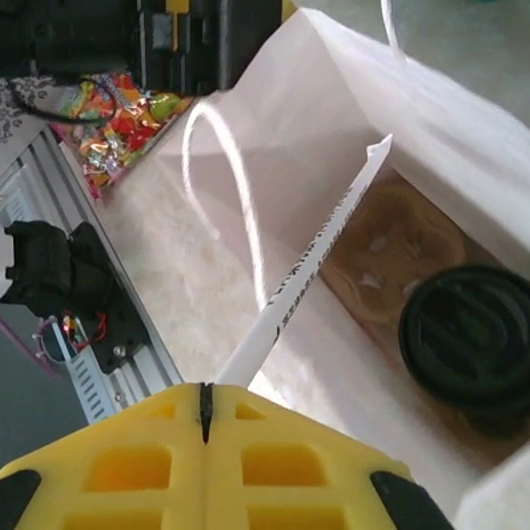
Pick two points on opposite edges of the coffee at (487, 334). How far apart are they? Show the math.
Physical size ≈ 8.6 cm
Edge pixels: (448, 403), (520, 277)
Size in pixels = sqrt((520 - 448)^2 + (403 - 277)^2) = 145 px
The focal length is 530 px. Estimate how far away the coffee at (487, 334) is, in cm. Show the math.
Distance from the camera = focal length * physical size / size in pixels = 530 * 8.6 / 145 = 31.4 cm
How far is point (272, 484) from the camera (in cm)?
7.2
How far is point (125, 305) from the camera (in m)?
0.611
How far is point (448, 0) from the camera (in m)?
0.519
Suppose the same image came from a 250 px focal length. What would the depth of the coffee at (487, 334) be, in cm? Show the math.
Distance from the camera = focal length * physical size / size in pixels = 250 * 8.6 / 145 = 14.8 cm
